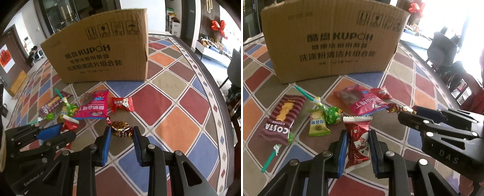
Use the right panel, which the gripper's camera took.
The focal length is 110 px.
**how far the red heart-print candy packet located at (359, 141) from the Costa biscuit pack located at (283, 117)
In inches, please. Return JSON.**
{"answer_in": 3.9}

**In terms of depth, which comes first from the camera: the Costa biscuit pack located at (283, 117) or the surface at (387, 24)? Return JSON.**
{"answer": "Costa biscuit pack located at (283, 117)"}

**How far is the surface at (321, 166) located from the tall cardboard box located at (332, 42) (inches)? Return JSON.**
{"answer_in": 6.2}

